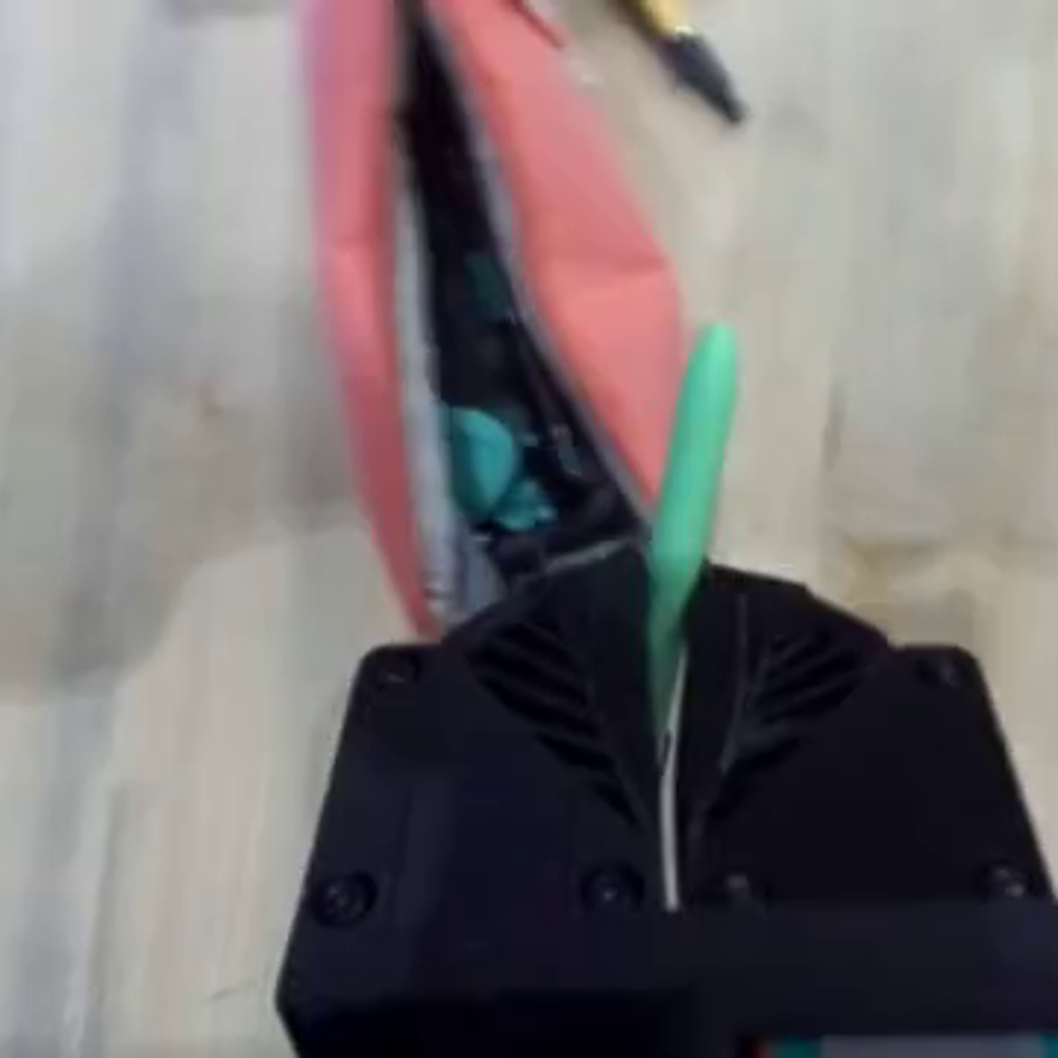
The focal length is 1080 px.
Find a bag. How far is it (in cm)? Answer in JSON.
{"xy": [471, 310], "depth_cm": 33.5}
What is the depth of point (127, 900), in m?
0.365
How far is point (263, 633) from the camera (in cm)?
36.5
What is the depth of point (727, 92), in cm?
35.9
